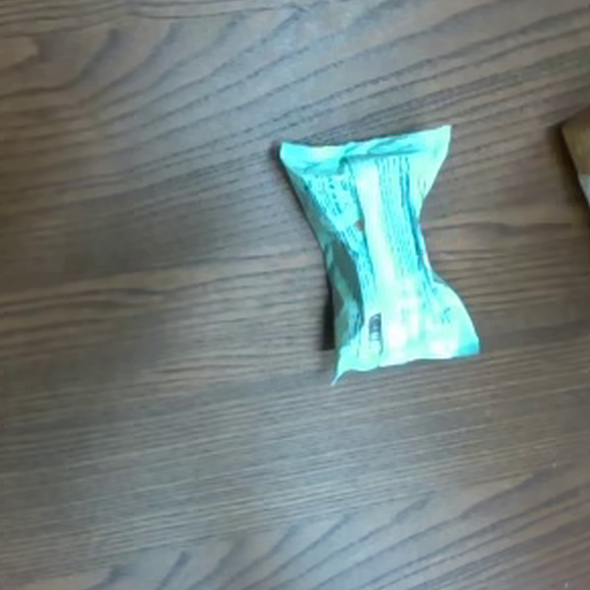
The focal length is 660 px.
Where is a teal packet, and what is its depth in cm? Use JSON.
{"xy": [359, 181], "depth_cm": 33.5}
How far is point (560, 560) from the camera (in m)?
0.410
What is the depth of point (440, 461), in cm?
38.7
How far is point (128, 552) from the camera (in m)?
0.367
